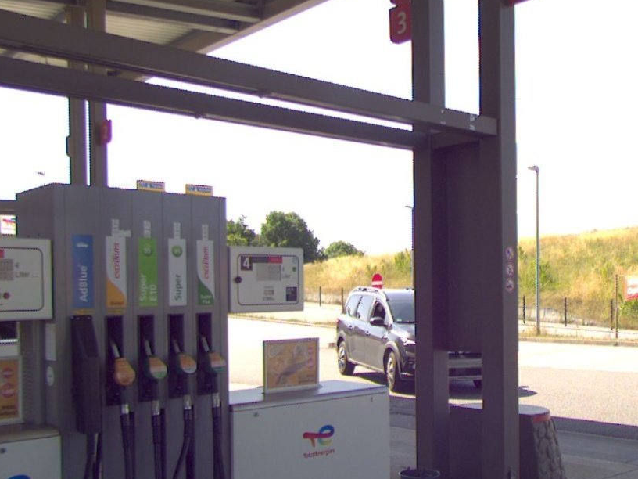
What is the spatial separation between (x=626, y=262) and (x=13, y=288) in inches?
1993

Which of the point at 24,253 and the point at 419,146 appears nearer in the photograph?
the point at 24,253

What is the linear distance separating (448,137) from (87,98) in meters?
2.70

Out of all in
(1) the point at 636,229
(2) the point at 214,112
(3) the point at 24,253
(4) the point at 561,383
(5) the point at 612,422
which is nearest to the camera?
(3) the point at 24,253

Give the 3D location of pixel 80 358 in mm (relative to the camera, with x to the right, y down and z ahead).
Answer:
(-1107, 535, 3701)

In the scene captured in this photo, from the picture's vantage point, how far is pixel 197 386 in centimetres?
410

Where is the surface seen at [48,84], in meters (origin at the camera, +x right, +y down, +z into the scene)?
(-1.41, -0.78, 4.31)

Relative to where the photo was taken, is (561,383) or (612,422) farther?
(561,383)

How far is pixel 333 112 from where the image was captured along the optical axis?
526 centimetres

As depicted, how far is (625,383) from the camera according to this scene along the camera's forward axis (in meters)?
12.3

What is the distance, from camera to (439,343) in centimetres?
599

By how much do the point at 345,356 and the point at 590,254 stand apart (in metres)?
41.5

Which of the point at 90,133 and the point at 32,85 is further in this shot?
the point at 90,133

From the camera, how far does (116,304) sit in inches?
154

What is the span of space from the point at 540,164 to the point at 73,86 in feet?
67.7

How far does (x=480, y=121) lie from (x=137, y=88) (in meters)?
2.31

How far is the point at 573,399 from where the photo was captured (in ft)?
35.1

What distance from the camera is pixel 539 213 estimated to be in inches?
921

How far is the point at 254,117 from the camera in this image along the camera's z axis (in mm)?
5069

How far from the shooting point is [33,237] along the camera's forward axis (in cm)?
369

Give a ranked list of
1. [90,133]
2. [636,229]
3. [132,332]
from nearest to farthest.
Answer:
1. [132,332]
2. [90,133]
3. [636,229]

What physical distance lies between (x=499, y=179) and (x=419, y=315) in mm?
1259

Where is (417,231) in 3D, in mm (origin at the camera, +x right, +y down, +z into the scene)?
(782, -62, 6061)
